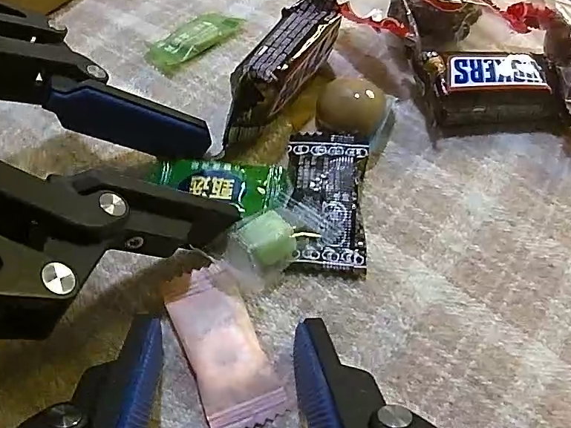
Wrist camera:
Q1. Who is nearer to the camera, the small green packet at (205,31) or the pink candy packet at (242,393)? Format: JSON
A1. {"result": "pink candy packet"}

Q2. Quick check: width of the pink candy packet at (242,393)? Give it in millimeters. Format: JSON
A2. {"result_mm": 20}

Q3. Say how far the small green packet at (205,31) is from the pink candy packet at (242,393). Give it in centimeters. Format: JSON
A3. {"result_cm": 16.5}

